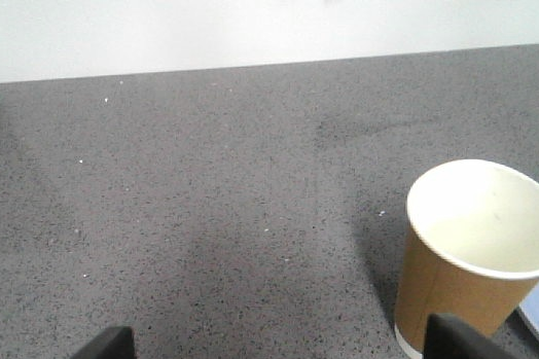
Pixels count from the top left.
**With sorted(objs, key=lambda o: o.x), would the cup appear after or before a detection at the image's centre column? Answer in JSON.**
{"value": "after"}

**In photo terms, if a rope tied to the cup is pulled leftwards, does the cup move toward the centre or away from the centre? Answer in JSON.**
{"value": "toward the centre"}

